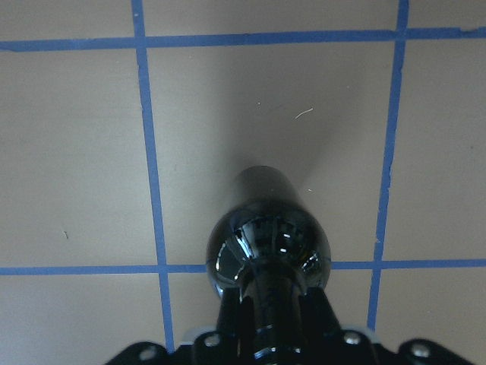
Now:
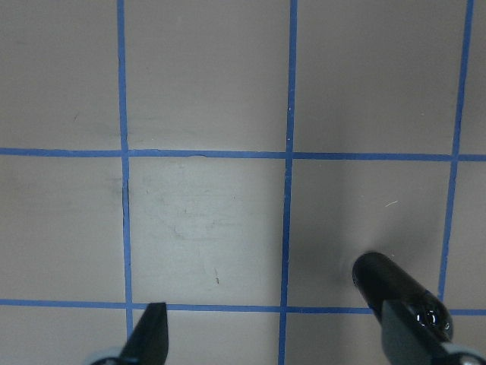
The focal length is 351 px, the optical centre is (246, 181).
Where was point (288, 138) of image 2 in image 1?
[136, 13]
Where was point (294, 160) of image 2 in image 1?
[149, 50]
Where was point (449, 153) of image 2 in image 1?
[393, 27]
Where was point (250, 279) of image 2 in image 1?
[112, 230]
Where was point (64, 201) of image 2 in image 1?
out of view
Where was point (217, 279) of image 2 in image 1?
[65, 233]
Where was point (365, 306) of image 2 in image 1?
hidden
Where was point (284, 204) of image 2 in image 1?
[144, 121]
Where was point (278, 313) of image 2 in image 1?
[156, 274]
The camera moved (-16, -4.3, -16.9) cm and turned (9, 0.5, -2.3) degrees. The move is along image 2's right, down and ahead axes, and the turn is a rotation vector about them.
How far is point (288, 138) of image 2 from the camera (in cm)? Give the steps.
In image 1: (136, 13)
Lens distortion: small
Without the rotation = (136, 13) rotated by (-9, -0.5, 2.3) degrees = (145, 72)
Disparity in x = 145 - 288 = -143 px
Pixels from centre = 145 - 246 = -101 px
Depth = (focal length * move right - pixels from centre * move ahead) / disparity = (351 * (-16) - (-101) * (-16.9)) / (-143) = (-5616 - 1706.9) / (-143) = -7322.9 / (-143) = 51.2 cm
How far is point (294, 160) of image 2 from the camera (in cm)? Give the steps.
In image 1: (149, 50)
Lens distortion: small
Without the rotation = (149, 50) rotated by (-9, -0.5, 2.3) degrees = (154, 106)
Disparity in x = 154 - 294 = -140 px
Pixels from centre = 154 - 246 = -92 px
Depth = (focal length * move right - pixels from centre * move ahead) / disparity = (351 * (-16) - (-92) * (-16.9)) / (-140) = (-5616 - 1554.8) / (-140) = -7170.8 / (-140) = 51.2 cm
